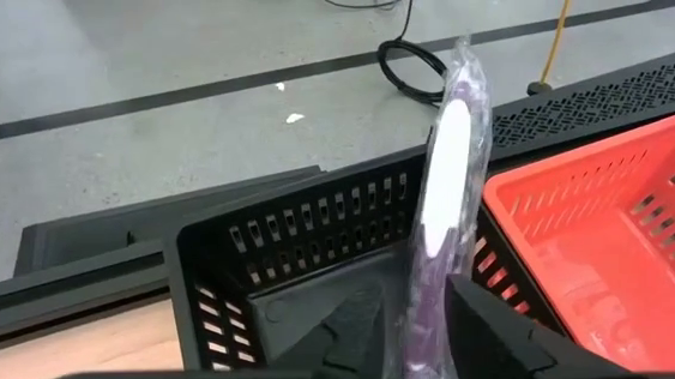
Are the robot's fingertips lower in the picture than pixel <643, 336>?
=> No
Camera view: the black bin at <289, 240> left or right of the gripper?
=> Left
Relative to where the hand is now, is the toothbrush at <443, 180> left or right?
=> Right
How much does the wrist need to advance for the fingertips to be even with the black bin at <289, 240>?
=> 1.8 inches
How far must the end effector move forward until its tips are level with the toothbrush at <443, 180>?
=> 1.5 inches
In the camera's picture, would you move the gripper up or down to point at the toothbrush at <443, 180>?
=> Up
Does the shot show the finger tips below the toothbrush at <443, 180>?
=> Yes
